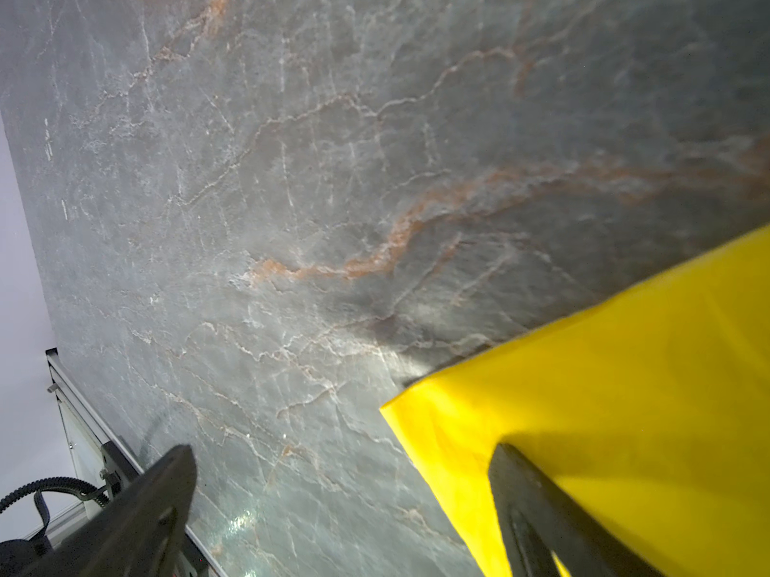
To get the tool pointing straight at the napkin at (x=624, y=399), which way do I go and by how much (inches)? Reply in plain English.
Translate 2.5 inches right and 1.2 inches up.
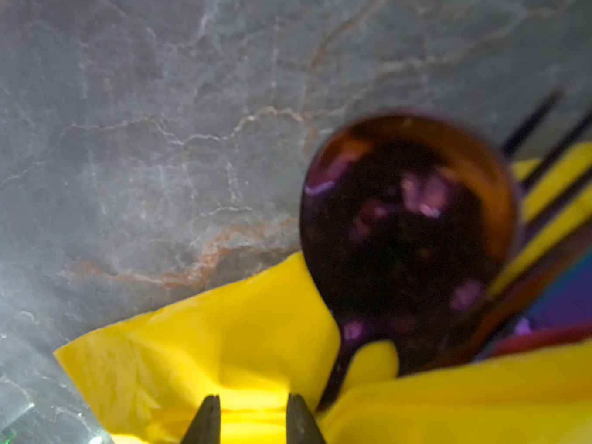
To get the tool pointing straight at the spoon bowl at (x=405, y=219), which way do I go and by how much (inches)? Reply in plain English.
Translate 1.4 inches right and 2.4 inches up.
